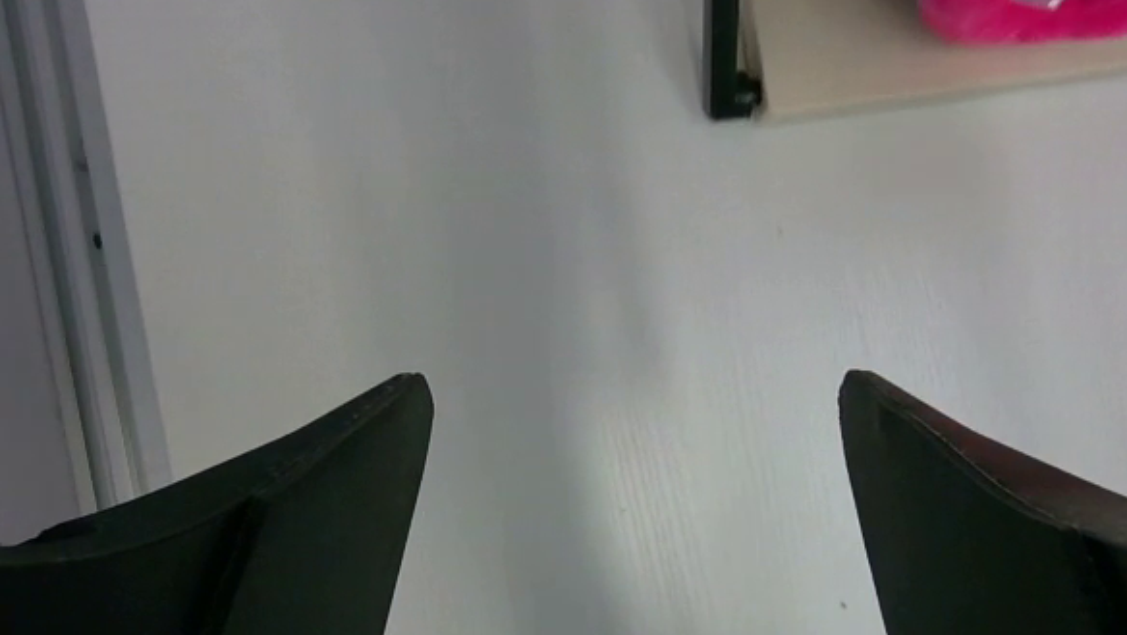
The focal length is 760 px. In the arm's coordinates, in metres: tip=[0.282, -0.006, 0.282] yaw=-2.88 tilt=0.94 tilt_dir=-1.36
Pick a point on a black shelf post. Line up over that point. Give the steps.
Black shelf post: pixel (730, 91)
Where the gripper would land: (604, 366)
Offset right in the image ≈ 0.066 m
Offset up in the image ≈ 0.146 m
Image right, in the arm's axes = (cos(yaw), sin(yaw)) = (cos(-2.88), sin(-2.88)) = (-0.966, -0.259)
Image up, in the arm's axes = (-sin(yaw), cos(yaw)) = (0.259, -0.966)
Move = offset right * image right + offset up * image up = 0.066 * (-0.966, -0.259) + 0.146 * (0.259, -0.966) = (-0.026, -0.158) m
Target = tip + move = (0.282, -0.006) + (-0.026, -0.158) = (0.256, -0.164) m
Distance to move = sqrt((-0.026)^2 + (-0.158)^2) = 0.160 m
Already lined up (within 0.02 m)? 0.160 >= 0.02, so no
